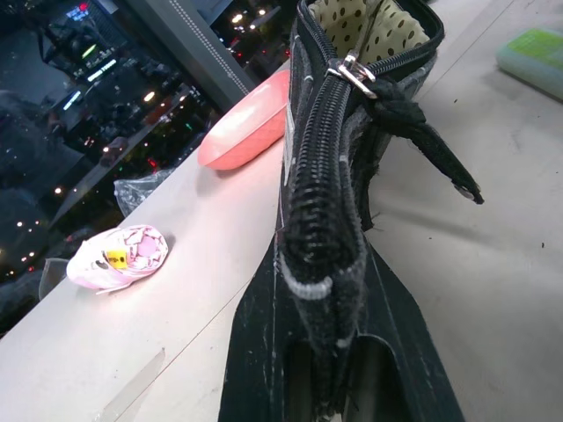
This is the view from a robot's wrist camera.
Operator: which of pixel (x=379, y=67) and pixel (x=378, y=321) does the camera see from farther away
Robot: pixel (x=379, y=67)
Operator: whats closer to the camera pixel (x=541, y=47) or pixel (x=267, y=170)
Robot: pixel (x=541, y=47)
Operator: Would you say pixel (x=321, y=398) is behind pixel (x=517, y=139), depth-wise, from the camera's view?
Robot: nope
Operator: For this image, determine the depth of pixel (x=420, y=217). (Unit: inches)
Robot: 6.6
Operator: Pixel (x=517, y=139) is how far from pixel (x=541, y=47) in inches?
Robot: 2.6
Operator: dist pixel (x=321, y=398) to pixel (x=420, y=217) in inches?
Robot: 4.9
